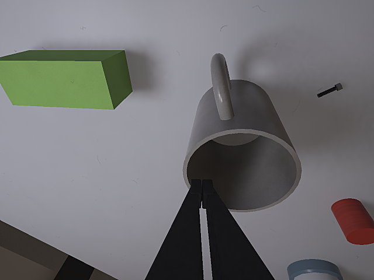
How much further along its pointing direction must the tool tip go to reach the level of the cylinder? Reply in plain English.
In the gripper's forward direction, the gap from the tips to the cylinder measures 73 mm.
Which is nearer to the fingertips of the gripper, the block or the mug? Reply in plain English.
Relative to the fingertips, the closer of the block and the mug is the mug.
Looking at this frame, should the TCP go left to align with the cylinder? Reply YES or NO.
NO
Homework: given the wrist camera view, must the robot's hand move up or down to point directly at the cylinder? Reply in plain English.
In the gripper's camera frame, the direction toward the cylinder is down.
